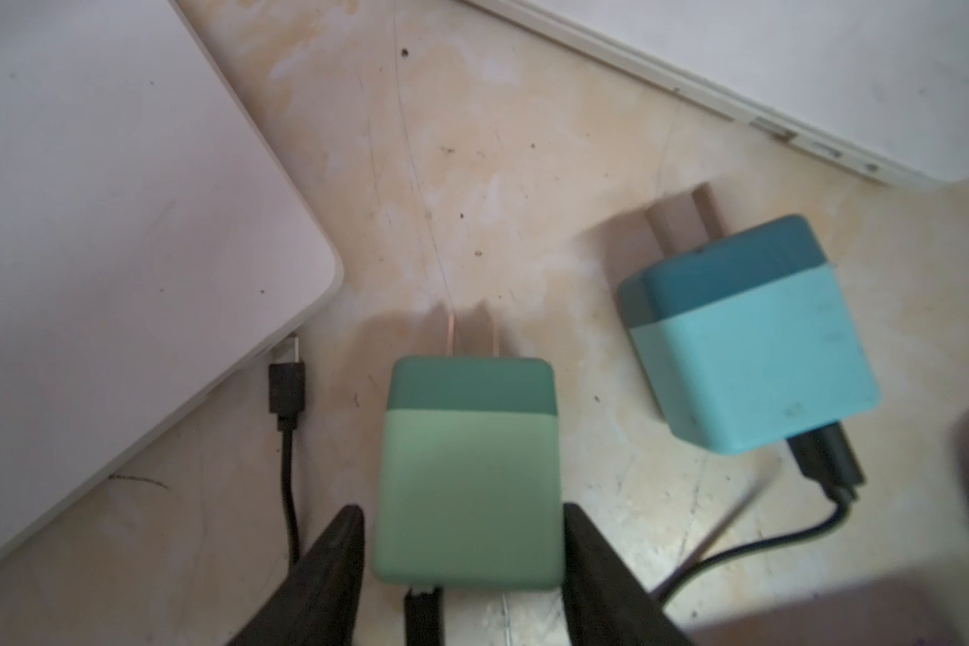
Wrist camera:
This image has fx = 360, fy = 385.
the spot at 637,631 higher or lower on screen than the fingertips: Lower.
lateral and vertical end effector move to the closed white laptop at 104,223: Left: 106 millimetres, then up: 63 millimetres.
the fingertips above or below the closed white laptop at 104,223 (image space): Below.
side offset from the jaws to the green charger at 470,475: Right: 3 millimetres.
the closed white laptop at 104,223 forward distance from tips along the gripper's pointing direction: 47 millimetres.
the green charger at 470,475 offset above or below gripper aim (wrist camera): Up: 24 millimetres.
